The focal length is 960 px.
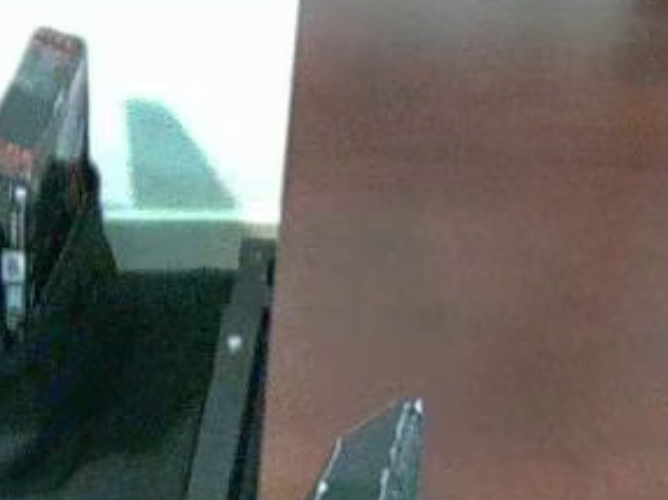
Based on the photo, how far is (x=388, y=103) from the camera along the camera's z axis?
413 millimetres

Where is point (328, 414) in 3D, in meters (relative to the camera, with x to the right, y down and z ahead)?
(-0.001, 0.050, 0.290)

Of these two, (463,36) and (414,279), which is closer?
(414,279)

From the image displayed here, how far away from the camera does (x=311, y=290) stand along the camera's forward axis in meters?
0.329

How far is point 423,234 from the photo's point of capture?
347 mm

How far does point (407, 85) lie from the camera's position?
1.389ft

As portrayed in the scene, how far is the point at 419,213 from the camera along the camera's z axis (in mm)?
356

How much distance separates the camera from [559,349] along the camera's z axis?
302 mm

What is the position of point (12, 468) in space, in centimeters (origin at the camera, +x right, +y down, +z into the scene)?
(-31.5, 21.8, 98.2)

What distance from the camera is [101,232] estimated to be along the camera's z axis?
1096 millimetres

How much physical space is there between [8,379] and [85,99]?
0.294 metres

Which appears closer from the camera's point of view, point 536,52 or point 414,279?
point 414,279

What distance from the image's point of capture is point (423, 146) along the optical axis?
0.388 meters

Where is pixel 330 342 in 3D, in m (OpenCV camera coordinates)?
(-0.001, 0.030, 0.311)

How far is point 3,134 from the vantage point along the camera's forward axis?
0.844 m

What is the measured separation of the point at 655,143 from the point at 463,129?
8.0 cm

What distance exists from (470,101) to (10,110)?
56.7cm

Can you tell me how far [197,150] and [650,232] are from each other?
861 mm

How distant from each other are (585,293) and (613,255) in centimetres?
2.3

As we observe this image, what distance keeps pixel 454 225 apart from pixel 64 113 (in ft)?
2.163
